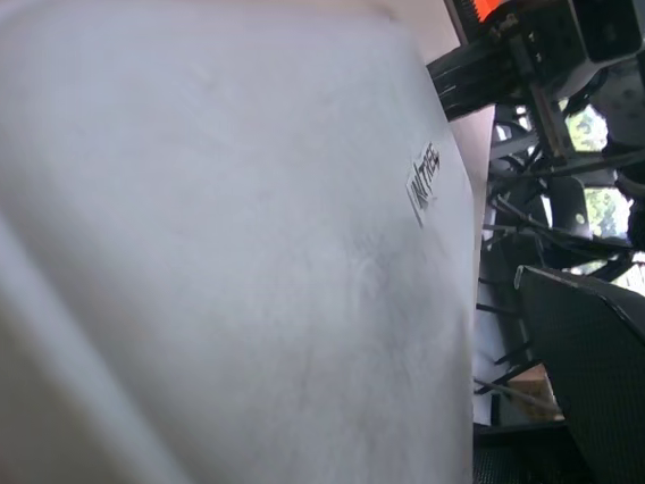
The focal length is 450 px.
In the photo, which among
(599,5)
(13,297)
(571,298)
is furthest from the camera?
(599,5)

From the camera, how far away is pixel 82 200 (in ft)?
0.20

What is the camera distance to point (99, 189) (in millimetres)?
64

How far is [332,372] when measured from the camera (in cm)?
7.0

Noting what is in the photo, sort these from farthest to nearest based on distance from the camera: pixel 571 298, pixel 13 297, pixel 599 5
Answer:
pixel 599 5 > pixel 571 298 > pixel 13 297

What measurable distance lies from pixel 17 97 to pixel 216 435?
0.06 metres

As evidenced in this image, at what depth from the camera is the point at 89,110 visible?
0.07 meters

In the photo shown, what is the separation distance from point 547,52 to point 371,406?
8.36 inches

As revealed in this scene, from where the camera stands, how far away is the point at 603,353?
0.07 metres

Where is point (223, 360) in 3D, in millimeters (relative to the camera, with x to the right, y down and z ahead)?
(-15, 18, 66)

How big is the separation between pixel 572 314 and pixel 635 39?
16.9 centimetres

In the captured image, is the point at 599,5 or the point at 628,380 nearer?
the point at 628,380

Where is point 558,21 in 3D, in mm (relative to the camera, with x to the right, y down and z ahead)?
(109, -102, 208)

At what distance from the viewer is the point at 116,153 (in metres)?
0.07

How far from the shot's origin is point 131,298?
0.06 m

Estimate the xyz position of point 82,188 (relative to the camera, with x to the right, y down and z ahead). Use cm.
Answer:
(-3.4, -0.8, 6.3)

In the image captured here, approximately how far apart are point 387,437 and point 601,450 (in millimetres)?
33

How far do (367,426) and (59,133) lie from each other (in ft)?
0.21

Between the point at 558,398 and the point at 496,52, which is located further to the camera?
the point at 496,52

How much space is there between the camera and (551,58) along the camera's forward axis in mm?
218

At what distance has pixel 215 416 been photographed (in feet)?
0.20
